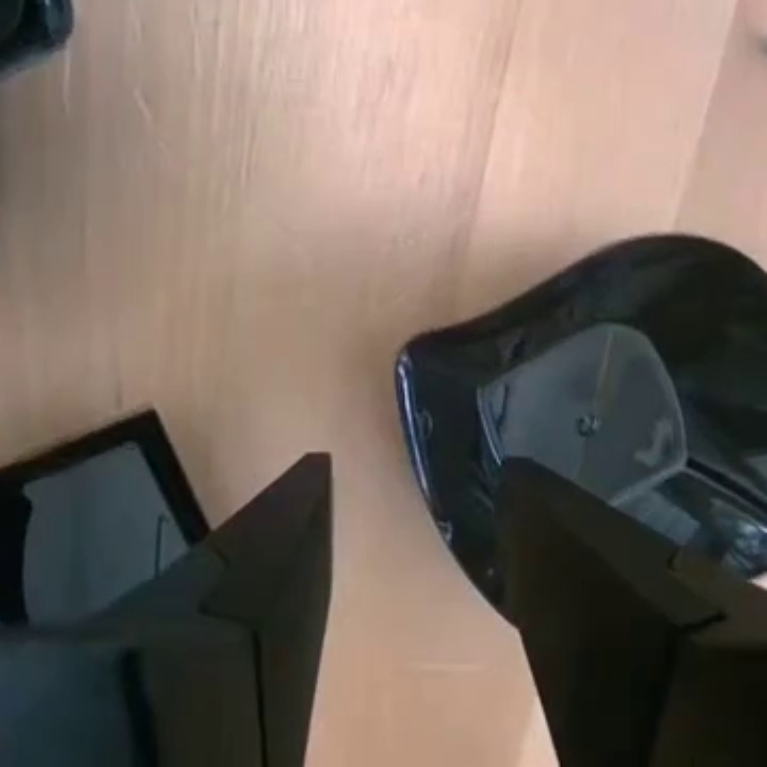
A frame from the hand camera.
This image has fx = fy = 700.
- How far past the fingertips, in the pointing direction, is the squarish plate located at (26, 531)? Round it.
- 1 inch
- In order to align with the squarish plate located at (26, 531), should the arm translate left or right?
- left
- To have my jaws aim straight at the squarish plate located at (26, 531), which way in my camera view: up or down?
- down
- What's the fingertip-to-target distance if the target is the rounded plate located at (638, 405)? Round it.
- 3 inches
